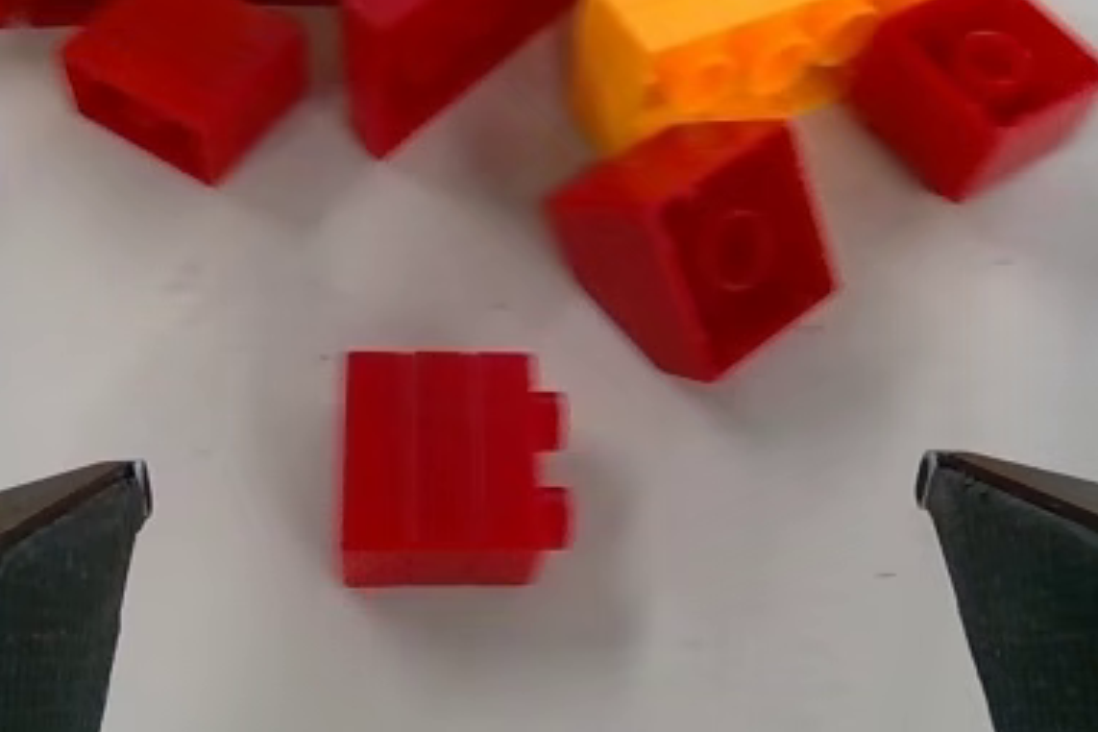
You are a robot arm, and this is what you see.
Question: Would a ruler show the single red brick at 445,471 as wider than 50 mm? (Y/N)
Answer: N

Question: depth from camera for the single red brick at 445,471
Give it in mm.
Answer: 152

